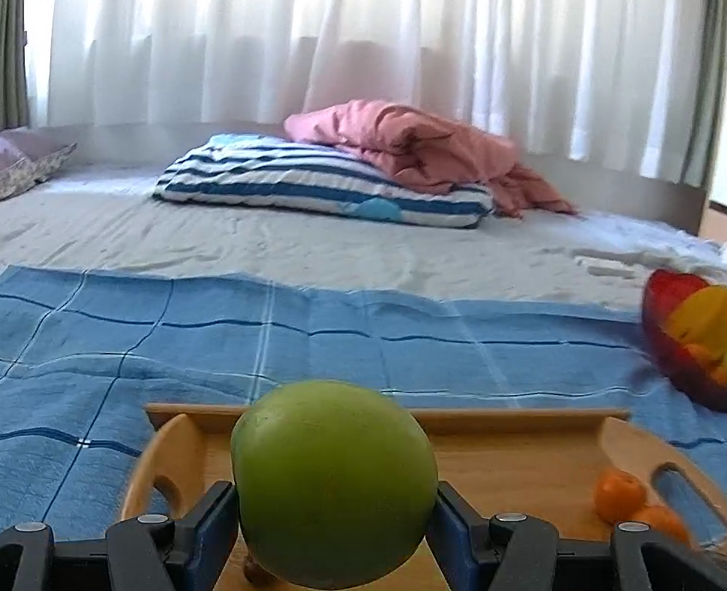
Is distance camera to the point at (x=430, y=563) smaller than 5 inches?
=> No.
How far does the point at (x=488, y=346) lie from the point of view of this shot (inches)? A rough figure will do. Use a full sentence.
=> The range from the camera to the point at (x=488, y=346) is 22 inches.
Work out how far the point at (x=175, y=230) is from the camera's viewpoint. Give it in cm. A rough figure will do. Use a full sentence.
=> In this image, the depth of the point at (x=175, y=230) is roughly 89 centimeters.
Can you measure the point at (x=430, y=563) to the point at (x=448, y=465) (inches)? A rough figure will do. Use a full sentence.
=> As the crow flies, the point at (x=430, y=563) to the point at (x=448, y=465) is 4 inches.
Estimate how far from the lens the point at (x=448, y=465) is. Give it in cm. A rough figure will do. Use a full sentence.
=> Seen from the camera, the point at (x=448, y=465) lies at a depth of 36 centimeters.
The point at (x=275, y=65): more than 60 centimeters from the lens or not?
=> Yes.
